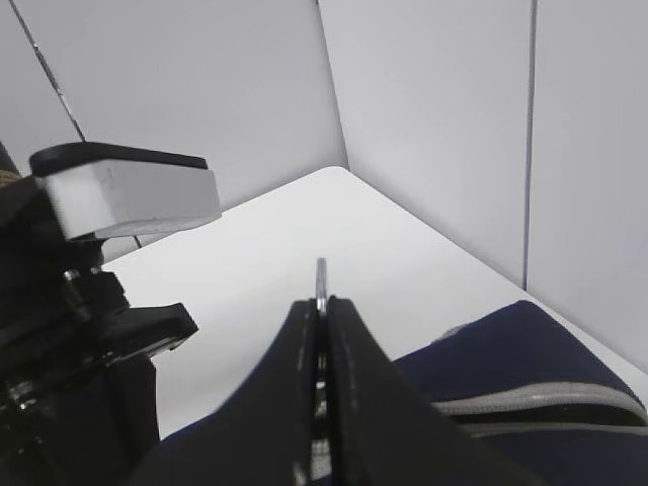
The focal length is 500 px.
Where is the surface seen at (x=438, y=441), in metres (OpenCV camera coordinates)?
(0.014, 0.028, 0.064)

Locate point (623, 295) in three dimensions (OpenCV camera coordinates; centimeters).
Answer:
(23.7, 5.6, 40.0)

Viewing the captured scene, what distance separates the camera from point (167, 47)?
2.162ft

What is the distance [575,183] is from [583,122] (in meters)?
0.05

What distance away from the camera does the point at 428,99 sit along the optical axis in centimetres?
54.6

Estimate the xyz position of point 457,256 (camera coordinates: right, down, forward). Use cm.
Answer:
(15.3, 3.8, 58.1)

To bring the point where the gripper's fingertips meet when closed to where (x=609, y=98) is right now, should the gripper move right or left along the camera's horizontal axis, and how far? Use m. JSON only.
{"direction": "right", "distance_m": 0.195}

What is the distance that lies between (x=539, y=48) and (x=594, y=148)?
0.09m

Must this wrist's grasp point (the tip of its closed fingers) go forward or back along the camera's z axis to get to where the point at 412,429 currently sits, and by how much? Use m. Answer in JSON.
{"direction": "back", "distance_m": 0.054}

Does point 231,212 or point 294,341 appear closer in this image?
point 294,341

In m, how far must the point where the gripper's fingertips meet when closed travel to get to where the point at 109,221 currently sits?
0.07

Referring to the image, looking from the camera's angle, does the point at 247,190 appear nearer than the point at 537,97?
No

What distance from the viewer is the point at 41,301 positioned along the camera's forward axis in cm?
17.6

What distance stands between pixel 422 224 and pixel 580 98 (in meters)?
0.30

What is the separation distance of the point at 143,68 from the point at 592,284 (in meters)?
0.58

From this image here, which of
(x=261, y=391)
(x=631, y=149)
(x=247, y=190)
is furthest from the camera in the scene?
(x=247, y=190)

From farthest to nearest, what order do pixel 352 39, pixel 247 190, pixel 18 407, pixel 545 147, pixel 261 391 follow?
1. pixel 247 190
2. pixel 352 39
3. pixel 545 147
4. pixel 18 407
5. pixel 261 391

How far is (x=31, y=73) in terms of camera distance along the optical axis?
2.007 ft

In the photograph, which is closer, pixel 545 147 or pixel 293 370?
pixel 293 370

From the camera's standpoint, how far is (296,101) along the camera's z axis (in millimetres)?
778

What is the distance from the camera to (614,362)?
42.3cm

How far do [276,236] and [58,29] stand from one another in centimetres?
36.9

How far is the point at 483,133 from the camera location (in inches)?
18.94

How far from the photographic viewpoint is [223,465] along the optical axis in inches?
2.30

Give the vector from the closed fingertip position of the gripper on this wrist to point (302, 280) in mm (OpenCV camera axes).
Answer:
(-28, 44, 486)

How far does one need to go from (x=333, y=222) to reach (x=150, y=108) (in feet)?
0.97

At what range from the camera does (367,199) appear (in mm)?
729
